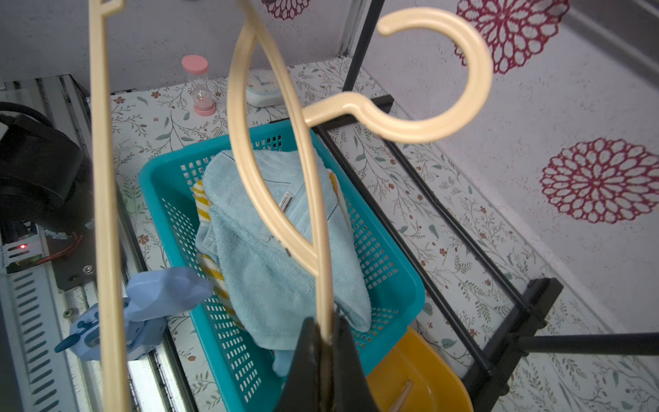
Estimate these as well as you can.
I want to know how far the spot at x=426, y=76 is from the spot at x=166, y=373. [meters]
0.808 m
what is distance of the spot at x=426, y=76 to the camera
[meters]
0.651 m
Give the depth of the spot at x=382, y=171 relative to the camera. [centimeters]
56.4 cm
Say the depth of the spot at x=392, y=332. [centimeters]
28.6 cm
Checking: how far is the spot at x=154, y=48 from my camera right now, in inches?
20.2 in
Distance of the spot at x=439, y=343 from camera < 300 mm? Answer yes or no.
no
